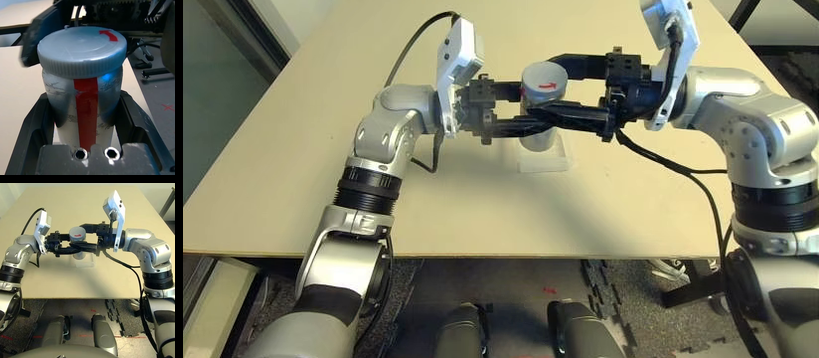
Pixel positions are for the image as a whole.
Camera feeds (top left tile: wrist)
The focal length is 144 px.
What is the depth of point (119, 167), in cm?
5.6
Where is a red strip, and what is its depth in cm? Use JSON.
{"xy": [86, 106], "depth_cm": 8.6}
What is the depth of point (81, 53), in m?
0.07
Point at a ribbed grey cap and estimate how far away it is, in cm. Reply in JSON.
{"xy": [81, 50], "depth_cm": 7.7}
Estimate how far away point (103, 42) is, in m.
0.08
